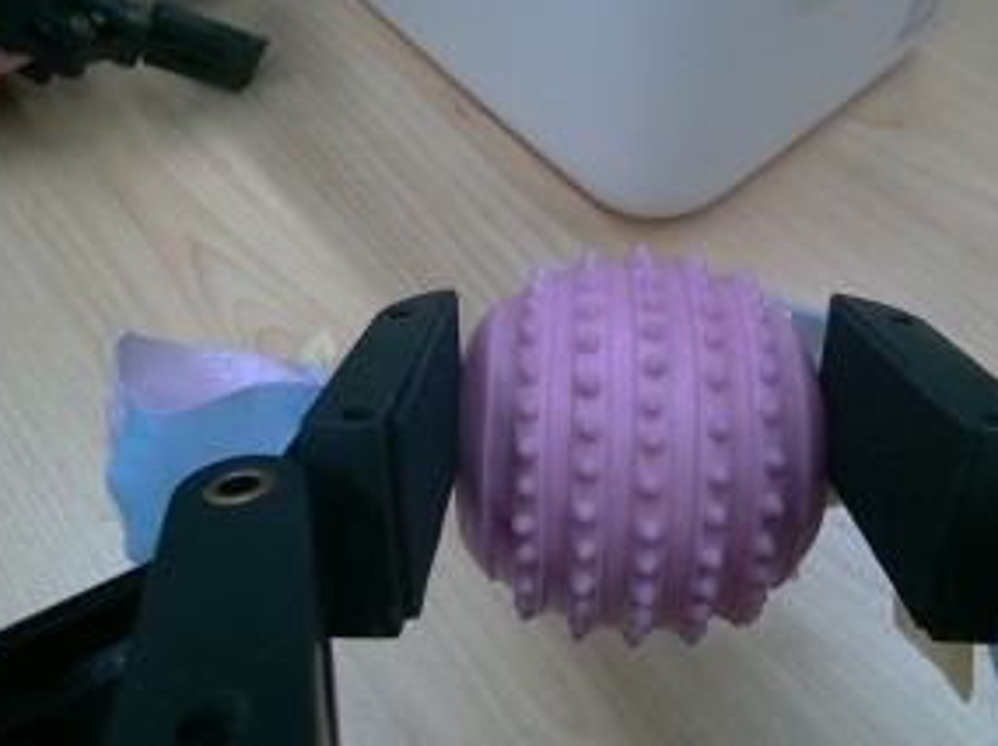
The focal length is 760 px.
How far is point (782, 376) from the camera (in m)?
0.10
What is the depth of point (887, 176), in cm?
27.4
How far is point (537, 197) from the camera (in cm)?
27.2
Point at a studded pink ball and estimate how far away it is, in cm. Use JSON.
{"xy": [639, 478], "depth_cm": 8.9}
